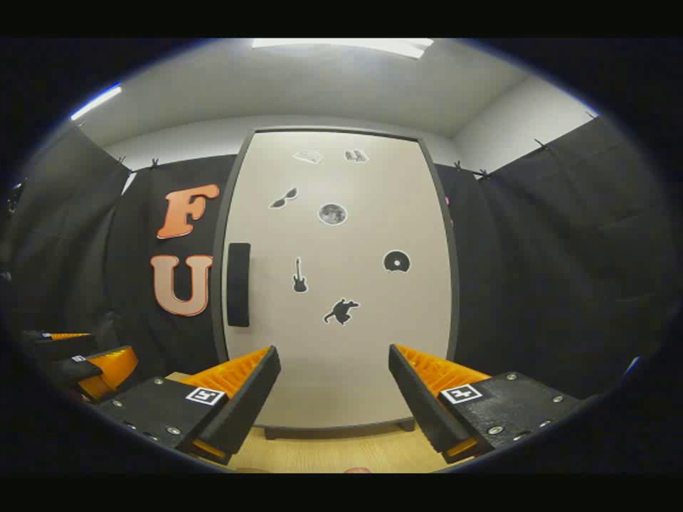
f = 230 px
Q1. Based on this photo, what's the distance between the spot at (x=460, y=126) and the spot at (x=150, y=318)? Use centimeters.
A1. approx. 275.0 cm

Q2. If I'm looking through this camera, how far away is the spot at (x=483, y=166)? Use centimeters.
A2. approx. 152.8 cm

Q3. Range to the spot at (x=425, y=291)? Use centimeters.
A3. approx. 34.4 cm

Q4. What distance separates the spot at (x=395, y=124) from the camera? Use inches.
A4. approx. 70.0 in

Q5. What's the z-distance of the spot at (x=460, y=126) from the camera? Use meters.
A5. approx. 1.666 m

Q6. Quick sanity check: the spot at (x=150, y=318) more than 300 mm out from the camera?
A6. yes

